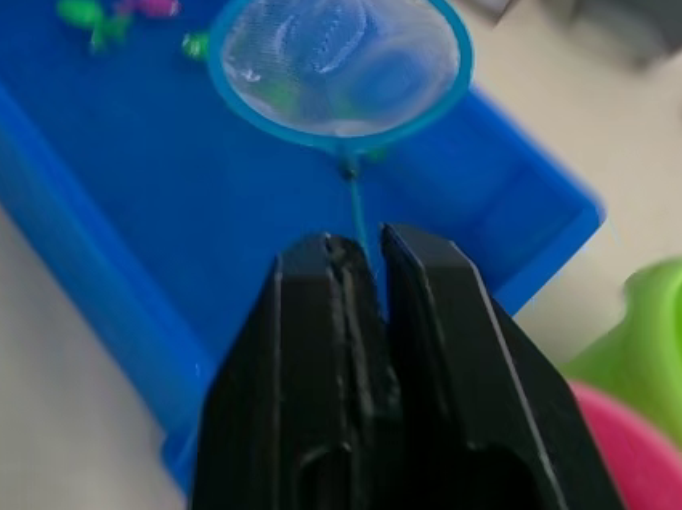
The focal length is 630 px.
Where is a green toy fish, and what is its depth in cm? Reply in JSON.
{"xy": [81, 12], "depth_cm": 31.5}
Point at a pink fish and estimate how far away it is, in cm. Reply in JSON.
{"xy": [151, 4], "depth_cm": 33.6}
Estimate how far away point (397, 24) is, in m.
0.193
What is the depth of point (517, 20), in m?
0.491
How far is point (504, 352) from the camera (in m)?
0.064
